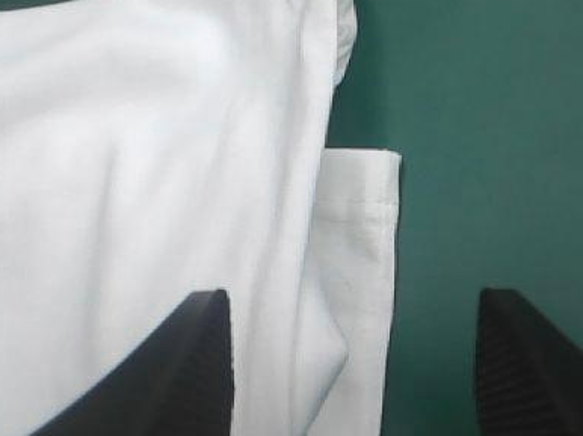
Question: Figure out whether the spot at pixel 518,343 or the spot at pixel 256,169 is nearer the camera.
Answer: spot at pixel 518,343

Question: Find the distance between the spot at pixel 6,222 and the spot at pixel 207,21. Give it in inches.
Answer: 4.0

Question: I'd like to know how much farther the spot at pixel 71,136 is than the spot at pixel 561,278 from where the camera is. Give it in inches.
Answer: 2.4

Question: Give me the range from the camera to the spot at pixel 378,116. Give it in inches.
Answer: 9.7

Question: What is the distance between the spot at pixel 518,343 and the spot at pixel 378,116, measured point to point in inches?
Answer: 6.2

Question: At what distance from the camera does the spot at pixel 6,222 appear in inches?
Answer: 10.9

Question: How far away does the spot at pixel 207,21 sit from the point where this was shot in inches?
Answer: 10.7

